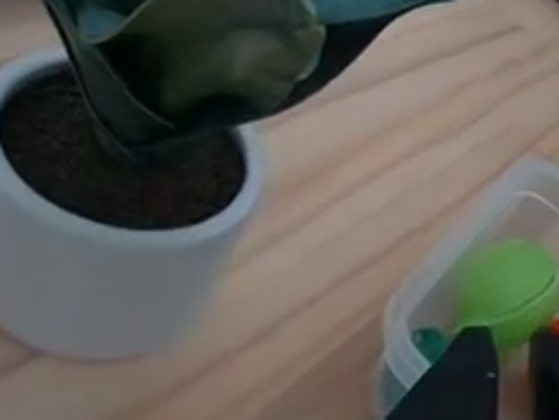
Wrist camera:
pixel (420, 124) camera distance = 47.4 cm
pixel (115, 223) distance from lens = 26.0 cm
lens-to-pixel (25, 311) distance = 28.2 cm
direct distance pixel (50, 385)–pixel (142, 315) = 4.2 cm
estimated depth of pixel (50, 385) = 28.8 cm
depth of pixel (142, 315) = 28.2 cm
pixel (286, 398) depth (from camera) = 31.1 cm
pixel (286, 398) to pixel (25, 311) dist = 10.5 cm
